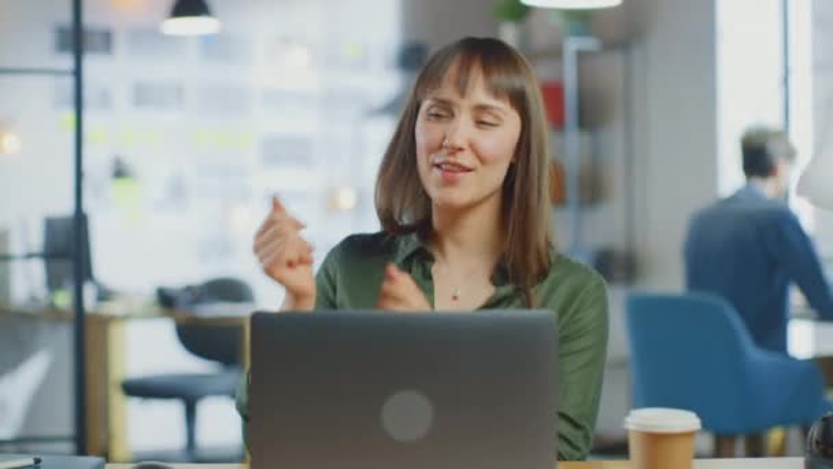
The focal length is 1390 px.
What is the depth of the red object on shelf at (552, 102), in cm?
716.8
